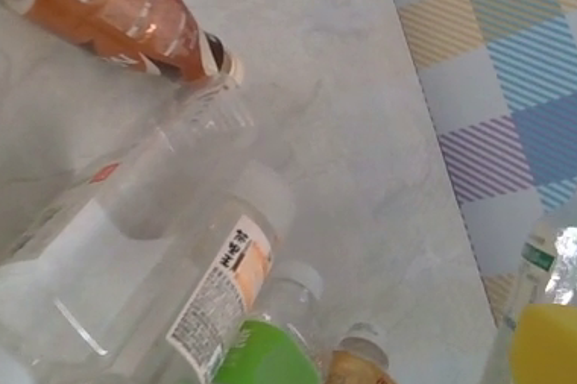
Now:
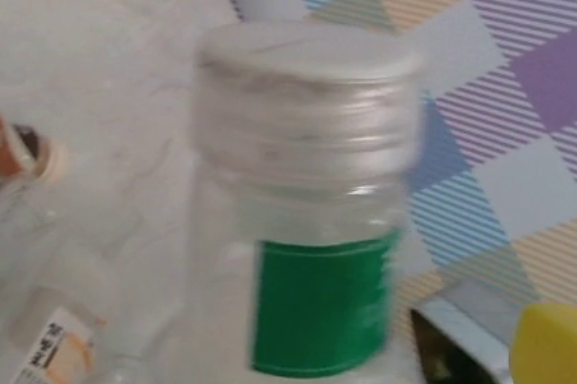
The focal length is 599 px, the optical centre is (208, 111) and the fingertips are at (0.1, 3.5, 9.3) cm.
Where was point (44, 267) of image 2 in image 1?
[232, 174]
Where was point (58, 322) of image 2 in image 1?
[244, 230]
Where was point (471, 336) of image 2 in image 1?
out of view
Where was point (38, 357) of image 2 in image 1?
[227, 259]
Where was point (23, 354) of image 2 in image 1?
[213, 253]
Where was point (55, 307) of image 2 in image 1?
[240, 214]
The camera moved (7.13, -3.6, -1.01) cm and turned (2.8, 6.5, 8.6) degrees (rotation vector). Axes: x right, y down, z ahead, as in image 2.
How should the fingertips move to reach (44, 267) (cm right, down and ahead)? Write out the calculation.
Same point in image 1: (232, 174)
Lens distortion: small
Corrected for the turn = (232, 174) rotated by (-2.8, -6.5, -8.6) degrees = (176, 205)
Disparity in x = 176 − 44 = 132 px
Pixels from centre = 176 − 208 = -32 px
Depth = (focal length × move right − pixels from centre × move ahead) / disparity = (599 × 7.13 − (-32) × (-1.01)) / 132 = (4270.87 − 32.32) / 132 = 4238.55 / 132 = 32.1 cm
Right of the camera = (x − centre x) × depth / focal length = (44 − 208) × 32.1 / 599 = -8.8 cm
Down from the camera = (y − centre y) × depth / focal length = (267 − 111) × 32.1 / 599 = 8.4 cm
Offset = (right, down, depth) − fingertips = (-8.8, 8.4, 32.1) − (0.1, 3.5, 9.3) = (-8.9, 4.9, 22.8) cm
Between the fingers? no
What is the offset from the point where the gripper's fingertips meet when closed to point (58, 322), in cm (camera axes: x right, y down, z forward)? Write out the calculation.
Same point in image 1: (244, 230)
Lens distortion: small
Corrected for the turn = (244, 230) rotated by (-2.8, -6.5, -8.6) degrees = (196, 259)
Disparity in x = 196 − 58 = 138 px
Pixels from centre = 196 − 208 = -12 px
Depth = (focal length × move right − pixels from centre × move ahead) / disparity = (599 × 7.13 − (-12) × (-1.01)) / 138 = (4270.87 − 12.12) / 138 = 4258.75 / 138 = 30.9 cm
Right of the camera = (x − centre x) × depth / focal length = (58 − 208) × 30.9 / 599 = -7.7 cm
Down from the camera = (y − centre y) × depth / focal length = (322 − 111) × 30.9 / 599 = 10.9 cm
Offset = (right, down, depth) − fingertips = (-7.7, 10.9, 30.9) − (0.1, 3.5, 9.3) = (-7.8, 7.4, 21.6) cm
Between the fingers? no
